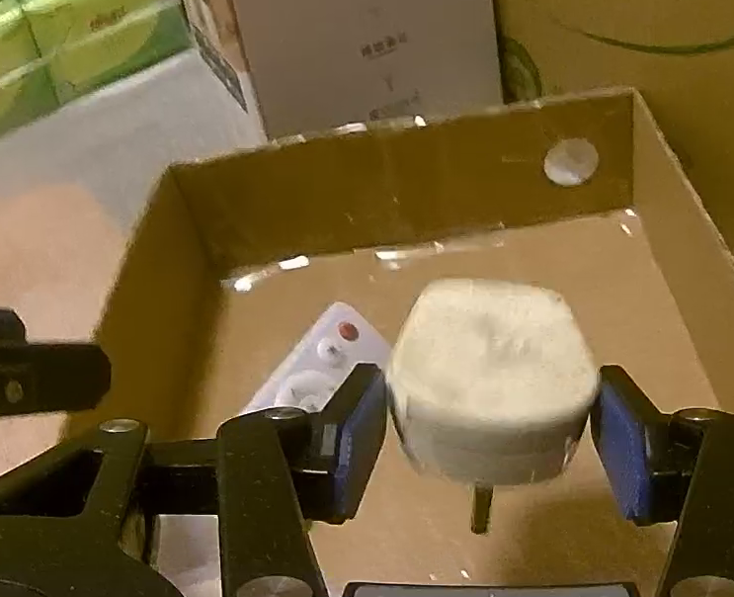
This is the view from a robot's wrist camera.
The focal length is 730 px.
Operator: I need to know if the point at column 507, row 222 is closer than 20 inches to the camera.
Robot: yep
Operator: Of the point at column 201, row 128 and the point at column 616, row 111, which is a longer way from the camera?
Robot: the point at column 201, row 128
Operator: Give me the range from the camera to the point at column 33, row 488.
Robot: 3.2 inches
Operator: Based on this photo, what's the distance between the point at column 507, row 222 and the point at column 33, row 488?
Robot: 11.1 inches
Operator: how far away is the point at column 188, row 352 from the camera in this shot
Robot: 12.2 inches
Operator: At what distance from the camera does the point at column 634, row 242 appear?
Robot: 12.4 inches
